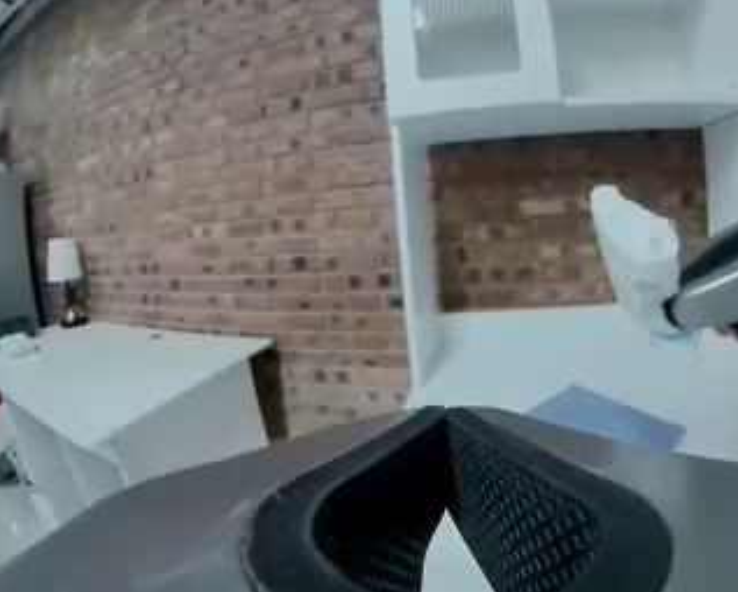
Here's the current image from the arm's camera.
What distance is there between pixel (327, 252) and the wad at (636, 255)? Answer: 35.7 in.
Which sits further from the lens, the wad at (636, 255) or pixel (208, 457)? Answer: Pixel (208, 457).
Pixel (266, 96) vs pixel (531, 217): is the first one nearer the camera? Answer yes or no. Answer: No.
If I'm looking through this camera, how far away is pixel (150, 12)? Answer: 40.9 in.
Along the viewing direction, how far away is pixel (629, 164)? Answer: 27.0 in.
